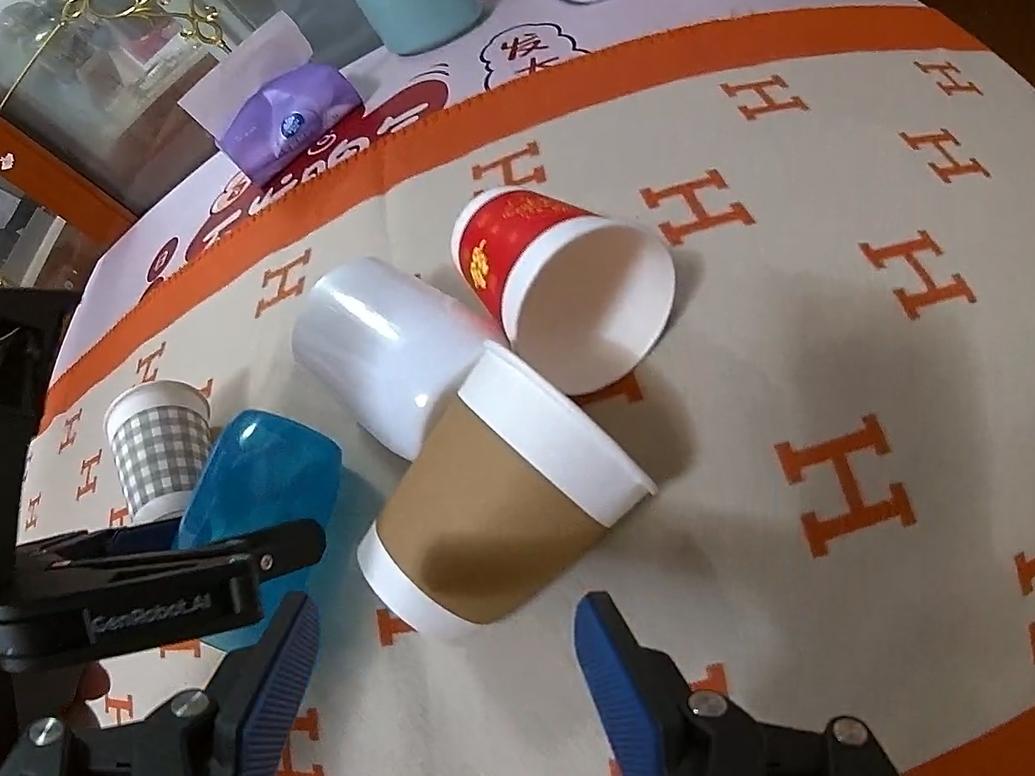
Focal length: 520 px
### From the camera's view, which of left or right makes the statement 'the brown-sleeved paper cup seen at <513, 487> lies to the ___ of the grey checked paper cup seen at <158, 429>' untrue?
left

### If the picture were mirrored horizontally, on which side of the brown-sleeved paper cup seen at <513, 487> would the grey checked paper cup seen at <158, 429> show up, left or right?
right

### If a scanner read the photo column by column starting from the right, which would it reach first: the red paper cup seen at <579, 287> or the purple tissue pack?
the red paper cup

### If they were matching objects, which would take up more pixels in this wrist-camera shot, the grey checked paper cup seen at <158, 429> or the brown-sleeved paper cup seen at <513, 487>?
the brown-sleeved paper cup

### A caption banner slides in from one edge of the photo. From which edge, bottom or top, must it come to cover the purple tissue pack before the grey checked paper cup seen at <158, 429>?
top

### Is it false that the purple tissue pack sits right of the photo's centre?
yes

